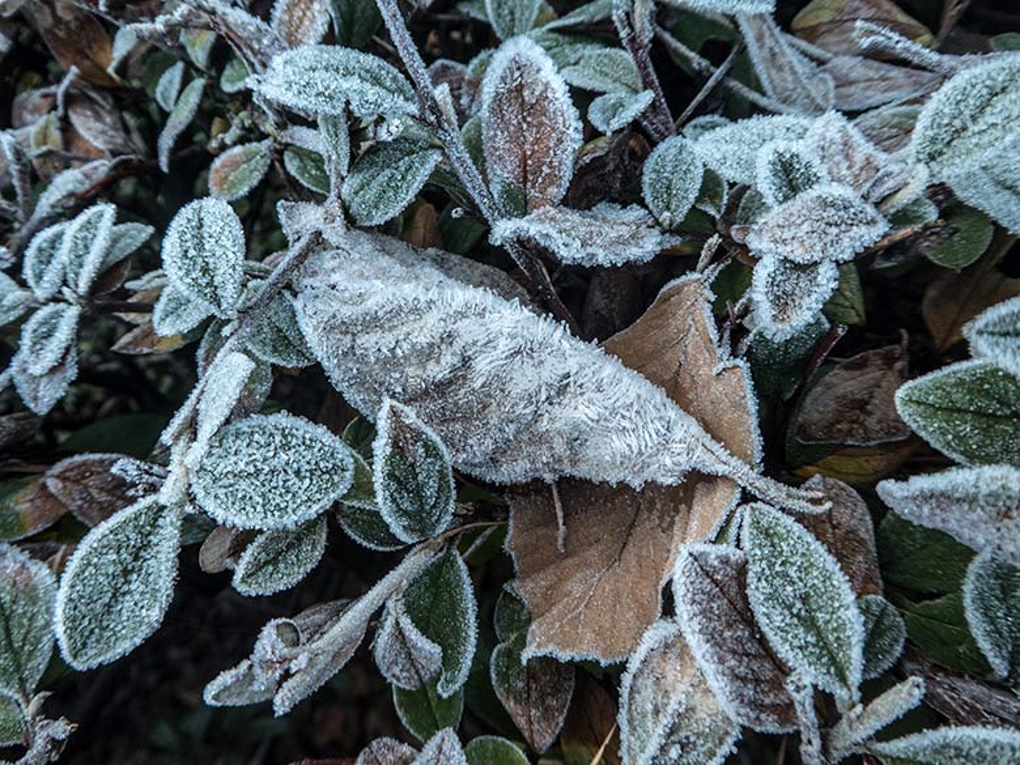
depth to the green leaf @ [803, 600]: 15.2 centimeters
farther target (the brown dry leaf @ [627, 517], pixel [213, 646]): Pixel [213, 646]
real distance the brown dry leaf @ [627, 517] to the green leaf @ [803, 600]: 3.0 centimeters
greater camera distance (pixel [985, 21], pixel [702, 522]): Pixel [985, 21]
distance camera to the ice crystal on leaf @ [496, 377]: 16.8 centimeters
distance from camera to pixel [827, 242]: 16.0 centimeters
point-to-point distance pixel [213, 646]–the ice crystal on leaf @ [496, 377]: 9.3 centimeters
